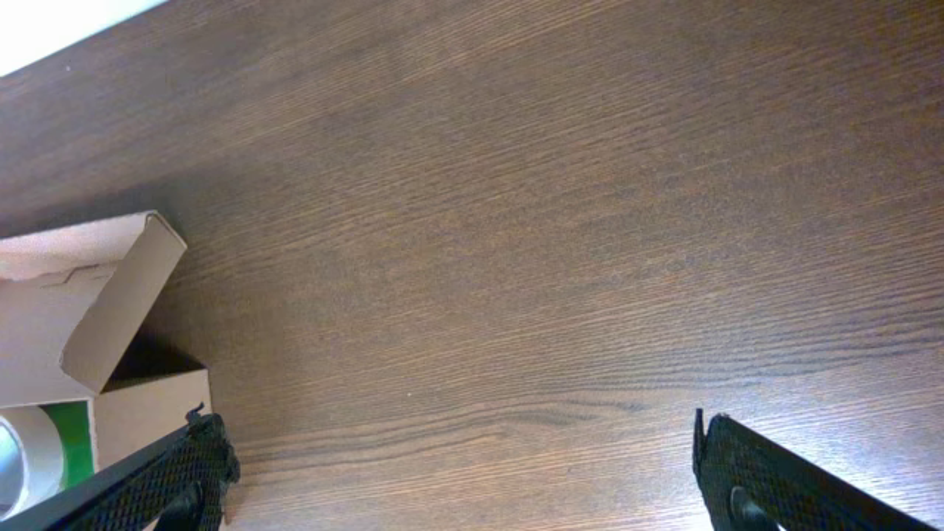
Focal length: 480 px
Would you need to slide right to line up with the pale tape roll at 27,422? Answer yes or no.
No.
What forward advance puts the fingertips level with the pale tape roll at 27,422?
About 8in along the axis.
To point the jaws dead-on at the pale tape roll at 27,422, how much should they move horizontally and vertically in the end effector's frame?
It's 13in to the left and 7in down in the gripper's frame.
